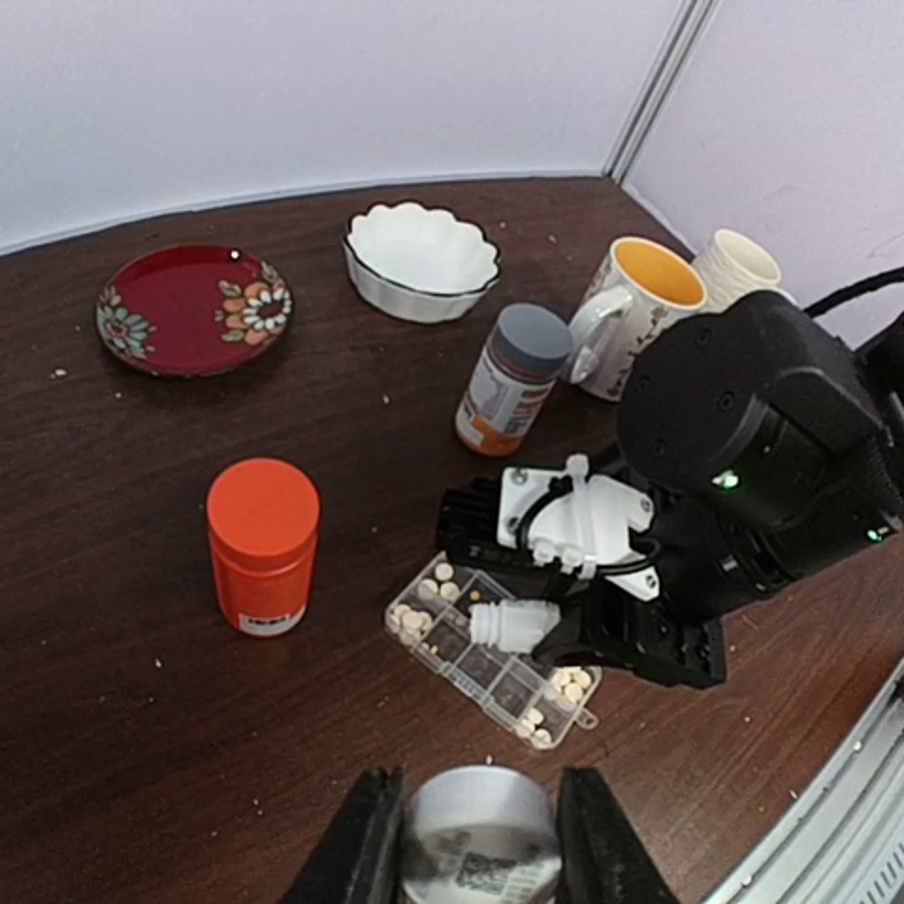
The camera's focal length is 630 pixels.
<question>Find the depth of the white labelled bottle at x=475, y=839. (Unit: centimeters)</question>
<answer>Approx. 7.7 cm</answer>
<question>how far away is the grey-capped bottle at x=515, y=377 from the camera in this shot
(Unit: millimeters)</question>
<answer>Approx. 401 mm</answer>
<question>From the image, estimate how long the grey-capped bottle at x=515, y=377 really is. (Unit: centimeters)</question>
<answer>Approx. 11.3 cm</answer>
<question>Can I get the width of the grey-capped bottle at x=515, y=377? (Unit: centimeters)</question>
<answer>Approx. 5.0 cm</answer>
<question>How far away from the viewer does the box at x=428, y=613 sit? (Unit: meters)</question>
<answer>Approx. 0.380 m</answer>
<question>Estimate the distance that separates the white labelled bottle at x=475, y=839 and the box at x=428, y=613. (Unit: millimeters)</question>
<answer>Approx. 306 mm</answer>
